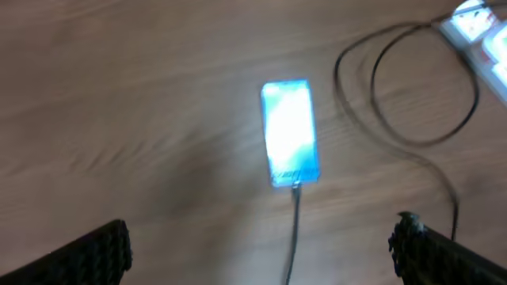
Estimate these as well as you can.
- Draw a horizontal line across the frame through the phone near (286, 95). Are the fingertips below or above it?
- below
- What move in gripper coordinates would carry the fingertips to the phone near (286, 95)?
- right: 0.050 metres, down: 0.038 metres and forward: 0.324 metres
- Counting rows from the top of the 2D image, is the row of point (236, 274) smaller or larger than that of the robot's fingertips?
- larger
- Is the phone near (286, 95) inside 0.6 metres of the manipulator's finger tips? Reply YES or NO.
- YES
